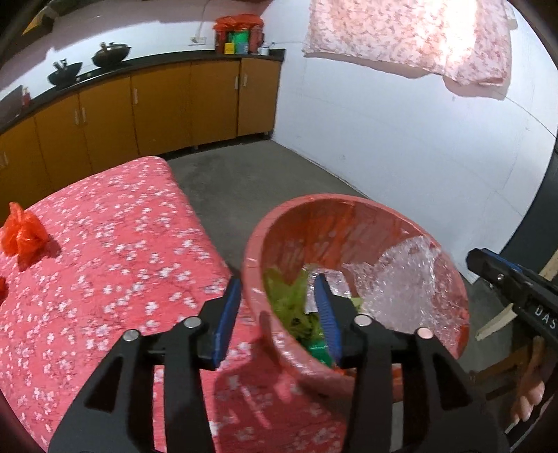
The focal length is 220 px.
**The surface at x=222, y=64 is how far from the camera, in millimeters?**
1177 mm

**The surface at x=112, y=282 is how far from the camera, in millimeters?**
158 mm

**The surface at x=276, y=254 is how far from the camera, in millimeters?**
284 mm

**The surface at x=256, y=358 is how far from the camera, in millimeters?**
135 mm

**The surface at x=288, y=92 is how far from the camera, in millimeters?**
1489 mm

**The surface at x=433, y=121 is how far from the camera, in millimeters?**
754 mm

**the camera and the surface at x=233, y=195 less than 3000 mm apart?**
yes

**Between the surface at x=276, y=254 and the surface at x=288, y=92, how far is it, in millimeters?**
1640 mm

